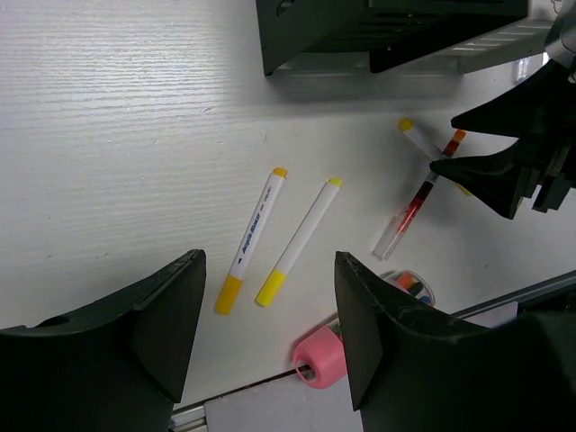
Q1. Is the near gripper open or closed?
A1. Open

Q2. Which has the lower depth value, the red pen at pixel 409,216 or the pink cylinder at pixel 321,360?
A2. The pink cylinder.

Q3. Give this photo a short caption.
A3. Robot workspace seen from above

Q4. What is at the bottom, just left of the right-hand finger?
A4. It is a pink cylinder, like a roller.

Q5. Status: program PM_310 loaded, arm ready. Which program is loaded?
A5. The loaded program is PM_310.

